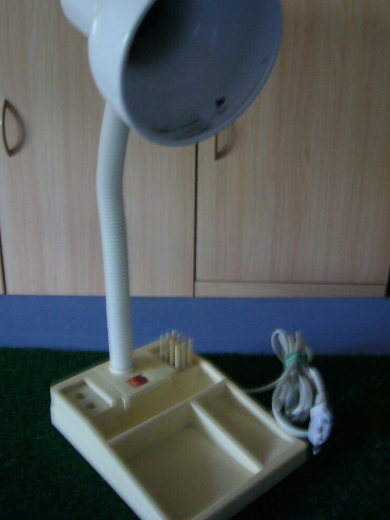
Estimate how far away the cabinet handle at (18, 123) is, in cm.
103.2
